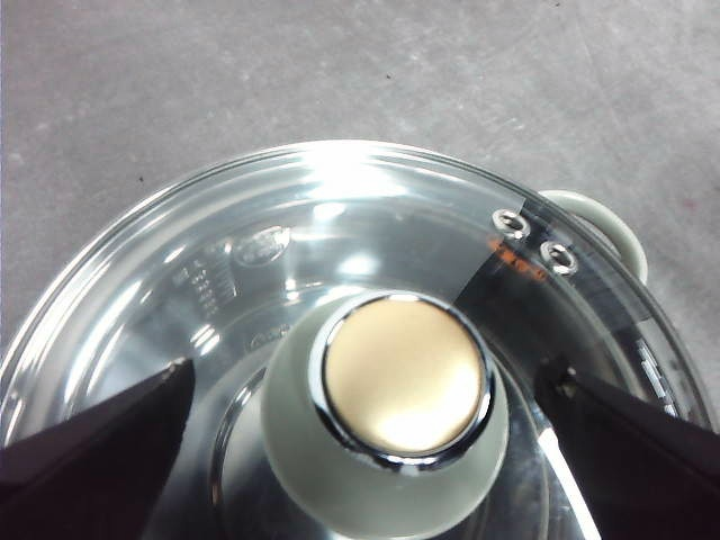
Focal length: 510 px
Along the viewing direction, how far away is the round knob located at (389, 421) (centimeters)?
12.3cm
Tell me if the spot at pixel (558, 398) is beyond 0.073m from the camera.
yes
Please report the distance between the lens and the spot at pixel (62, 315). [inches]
7.2in
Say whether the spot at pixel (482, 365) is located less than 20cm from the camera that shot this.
yes
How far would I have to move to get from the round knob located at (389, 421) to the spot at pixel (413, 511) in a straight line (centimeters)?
2.6cm
